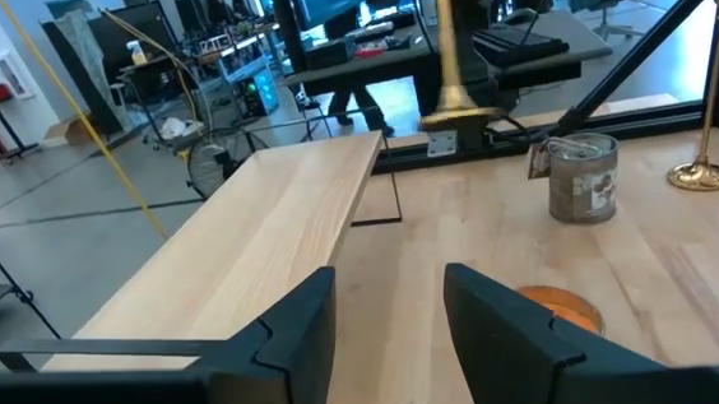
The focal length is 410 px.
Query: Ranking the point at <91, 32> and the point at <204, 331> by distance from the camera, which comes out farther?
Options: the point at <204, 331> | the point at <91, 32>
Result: the point at <91, 32>
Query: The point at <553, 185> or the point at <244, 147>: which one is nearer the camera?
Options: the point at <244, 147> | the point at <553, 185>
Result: the point at <553, 185>
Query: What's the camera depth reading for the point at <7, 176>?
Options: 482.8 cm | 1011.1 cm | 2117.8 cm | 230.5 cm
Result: 482.8 cm
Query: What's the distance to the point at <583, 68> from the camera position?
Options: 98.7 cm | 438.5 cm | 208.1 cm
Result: 98.7 cm
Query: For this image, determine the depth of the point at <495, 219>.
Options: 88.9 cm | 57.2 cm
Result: 57.2 cm
